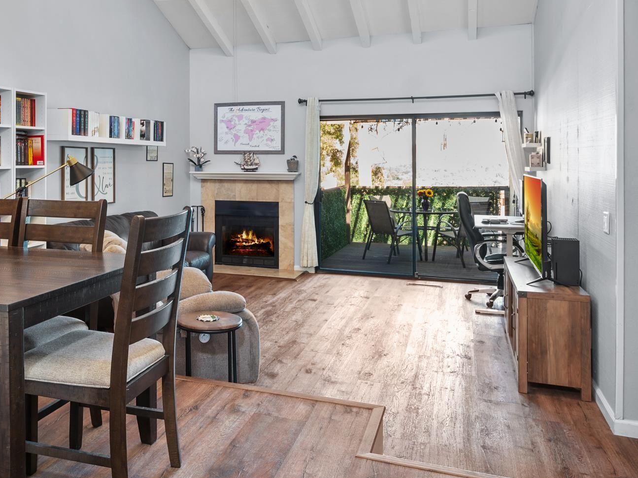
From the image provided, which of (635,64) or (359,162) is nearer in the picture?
(635,64)

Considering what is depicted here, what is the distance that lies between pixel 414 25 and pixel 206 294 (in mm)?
4724

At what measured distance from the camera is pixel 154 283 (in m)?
2.00

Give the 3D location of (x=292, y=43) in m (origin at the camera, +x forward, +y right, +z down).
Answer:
(7.82, -0.37, -2.46)

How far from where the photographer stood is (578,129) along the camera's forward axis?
412 centimetres

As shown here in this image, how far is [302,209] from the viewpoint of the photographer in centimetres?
784

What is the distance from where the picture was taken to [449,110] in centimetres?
755

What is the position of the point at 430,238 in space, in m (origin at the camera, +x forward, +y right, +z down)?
(7.93, 1.24, -0.05)

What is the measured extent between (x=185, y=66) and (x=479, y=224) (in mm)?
4163

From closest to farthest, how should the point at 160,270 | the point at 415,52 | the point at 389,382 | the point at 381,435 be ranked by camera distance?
1. the point at 160,270
2. the point at 381,435
3. the point at 389,382
4. the point at 415,52

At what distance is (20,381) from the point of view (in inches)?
64.5

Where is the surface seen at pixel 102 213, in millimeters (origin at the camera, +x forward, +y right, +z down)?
(2650, -947, -112)

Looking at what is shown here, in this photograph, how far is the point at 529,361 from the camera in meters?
3.92

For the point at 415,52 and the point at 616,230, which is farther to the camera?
the point at 415,52

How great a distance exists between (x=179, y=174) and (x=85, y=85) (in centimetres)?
221

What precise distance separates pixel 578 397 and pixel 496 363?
0.66m

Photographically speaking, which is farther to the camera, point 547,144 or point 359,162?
point 359,162

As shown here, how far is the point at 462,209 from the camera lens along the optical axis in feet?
20.0

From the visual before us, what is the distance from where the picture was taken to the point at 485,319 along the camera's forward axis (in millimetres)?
5868

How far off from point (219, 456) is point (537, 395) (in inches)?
86.9

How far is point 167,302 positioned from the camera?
2.16m

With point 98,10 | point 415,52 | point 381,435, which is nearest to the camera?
point 381,435

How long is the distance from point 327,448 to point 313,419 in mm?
252
